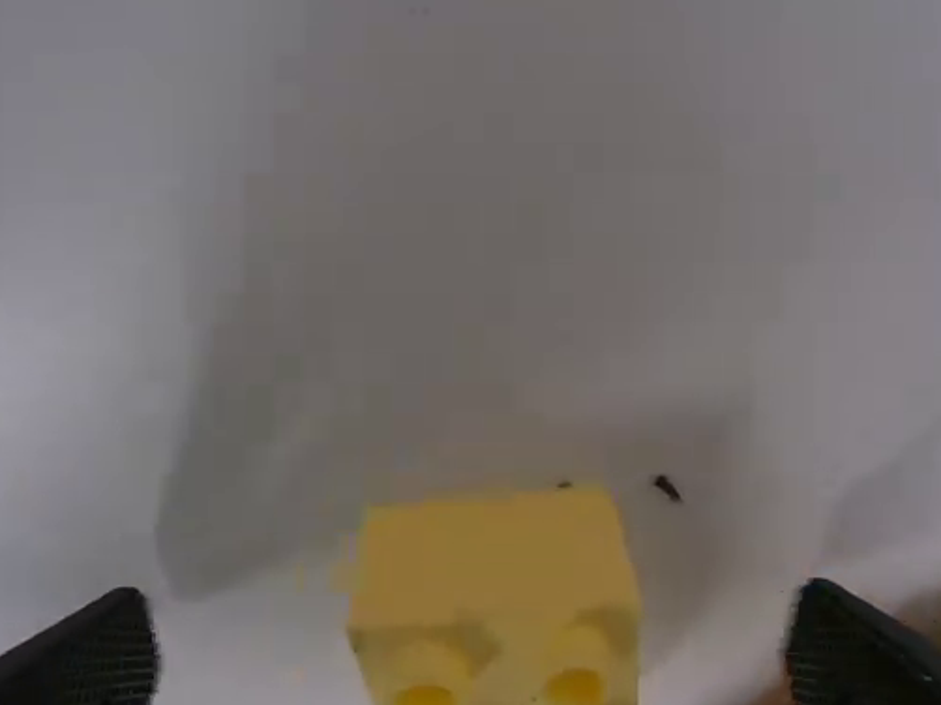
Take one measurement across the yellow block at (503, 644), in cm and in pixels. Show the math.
True size: about 2.9 cm
Opposite edges: (356, 661), (637, 629)
Apparent size = sqrt((637 - 356)^2 + (661 - 629)^2) = 283 px
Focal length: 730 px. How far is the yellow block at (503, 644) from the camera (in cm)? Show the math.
Distance = focal length * true size / apparent size = 730 * 2.9 / 283 = 7.5 cm
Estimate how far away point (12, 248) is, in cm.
7.4
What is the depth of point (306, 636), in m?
0.108
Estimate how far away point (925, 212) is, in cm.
7.6
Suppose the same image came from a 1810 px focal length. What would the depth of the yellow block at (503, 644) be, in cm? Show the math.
Distance = focal length * true size / apparent size = 1810 * 2.9 / 283 = 18.5 cm
